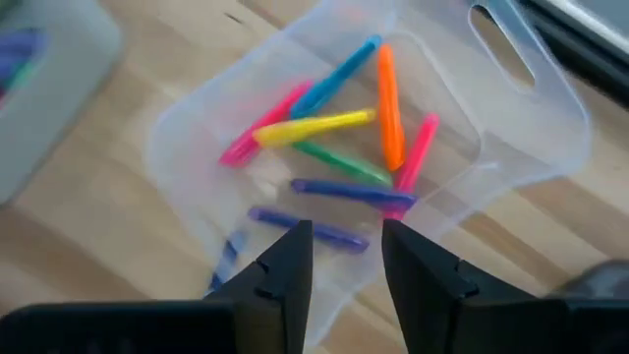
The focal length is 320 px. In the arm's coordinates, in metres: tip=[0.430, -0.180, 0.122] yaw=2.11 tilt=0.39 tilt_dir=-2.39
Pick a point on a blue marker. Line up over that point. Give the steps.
Blue marker: at (391, 201)
Where the gripper would land: (348, 206)
Gap right in the image ≈ 0.029 m
Gap up in the image ≈ 0.004 m
Image right, in the arm's axes = (cos(yaw), sin(yaw)) = (cos(2.11), sin(2.11)) = (-0.513, 0.858)
Image up, in the arm's axes = (-sin(yaw), cos(yaw)) = (-0.858, -0.513)
Move = gap right × image right + gap up × image up = 0.029 × (-0.513, 0.858) + 0.004 × (-0.858, -0.513) = (-0.018, 0.023) m
Target = tip + move = (0.430, -0.180) + (-0.018, 0.023) = (0.412, -0.157) m
Distance to move = √((-0.018)² + 0.023²) = 0.029 m
Lined up before moving (within 0.02 m)? 0.029 ≥ 0.02, so no
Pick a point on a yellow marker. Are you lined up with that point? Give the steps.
Yellow marker: at (289, 132)
Where the gripper would land: (348, 206)
Gap right in the image ≈ -0.039 m
Gap up in the image ≈ 0.050 m
Image right, in the arm's axes = (cos(yaw), sin(yaw)) = (cos(2.11), sin(2.11)) = (-0.513, 0.858)
Image up, in the arm's axes = (-sin(yaw), cos(yaw)) = (-0.858, -0.513)
Move = gap right × image right + gap up × image up = -0.039 × (-0.513, 0.858) + 0.050 × (-0.858, -0.513) = (-0.023, -0.059) m
Target = tip + move = (0.430, -0.180) + (-0.023, -0.059) = (0.407, -0.239) m
Distance to move = √((-0.023)² + (-0.059)²) = 0.063 m
Lined up (within 0.02 m)? 0.063 ≥ 0.02, so no
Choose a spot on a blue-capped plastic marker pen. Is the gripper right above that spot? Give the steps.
Blue-capped plastic marker pen: at (324, 89)
Where the gripper would land: (348, 206)
Gap right in the image ≈ -0.016 m
Gap up in the image ≈ 0.080 m
Image right, in the arm's axes = (cos(yaw), sin(yaw)) = (cos(2.11), sin(2.11)) = (-0.513, 0.858)
Image up, in the arm's axes = (-sin(yaw), cos(yaw)) = (-0.858, -0.513)
Move = gap right × image right + gap up × image up = -0.016 × (-0.513, 0.858) + 0.080 × (-0.858, -0.513) = (-0.060, -0.055) m
Target = tip + move = (0.430, -0.180) + (-0.060, -0.055) = (0.370, -0.235) m
Distance to move = √((-0.060)² + (-0.055)²) = 0.081 m
Lined up (within 0.02 m)? 0.081 ≥ 0.02, so no
